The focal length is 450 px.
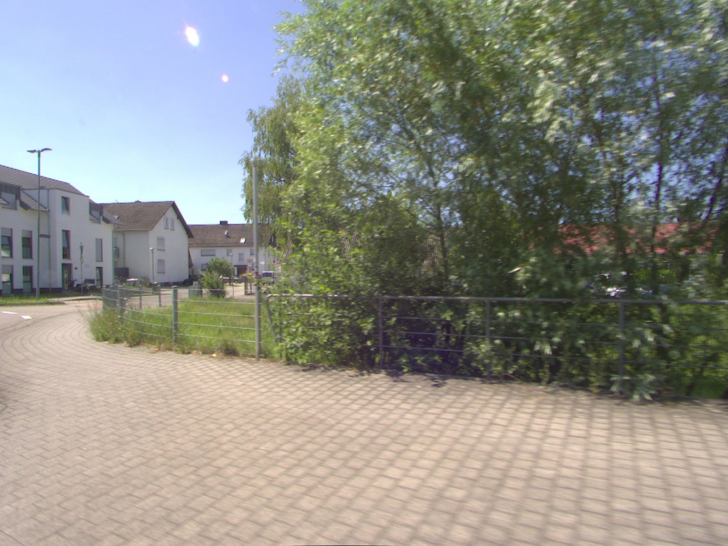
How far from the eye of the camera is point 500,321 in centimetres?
617

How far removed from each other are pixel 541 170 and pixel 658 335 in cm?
232

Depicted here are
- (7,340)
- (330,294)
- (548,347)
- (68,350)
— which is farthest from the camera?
(7,340)

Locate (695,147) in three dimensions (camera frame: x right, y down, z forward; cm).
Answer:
(436, -159, 616)

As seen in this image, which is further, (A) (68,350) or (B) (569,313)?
(A) (68,350)

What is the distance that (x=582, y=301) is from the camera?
5.26m

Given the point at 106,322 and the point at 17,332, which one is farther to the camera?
the point at 17,332

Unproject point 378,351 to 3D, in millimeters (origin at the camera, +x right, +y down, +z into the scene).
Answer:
(212, 1123, 6613)

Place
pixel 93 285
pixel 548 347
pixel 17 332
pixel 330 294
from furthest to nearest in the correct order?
pixel 93 285
pixel 17 332
pixel 330 294
pixel 548 347

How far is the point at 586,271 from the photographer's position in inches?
214

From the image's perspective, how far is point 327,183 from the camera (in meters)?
6.25

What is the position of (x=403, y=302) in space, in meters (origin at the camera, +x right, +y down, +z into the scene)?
(0.56, 0.41, 6.46)

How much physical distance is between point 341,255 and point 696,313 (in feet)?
15.3

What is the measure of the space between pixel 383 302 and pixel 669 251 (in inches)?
157

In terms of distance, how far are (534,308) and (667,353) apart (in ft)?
4.95

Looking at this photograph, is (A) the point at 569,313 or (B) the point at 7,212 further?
(B) the point at 7,212

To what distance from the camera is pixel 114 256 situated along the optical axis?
46.5 meters

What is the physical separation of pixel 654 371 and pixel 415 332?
296 cm

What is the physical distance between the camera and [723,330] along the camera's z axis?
536 cm

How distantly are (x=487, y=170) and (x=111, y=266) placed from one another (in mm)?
49563

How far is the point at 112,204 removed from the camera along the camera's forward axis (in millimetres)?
58834

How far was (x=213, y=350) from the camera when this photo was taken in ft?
24.5

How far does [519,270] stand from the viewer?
6056mm
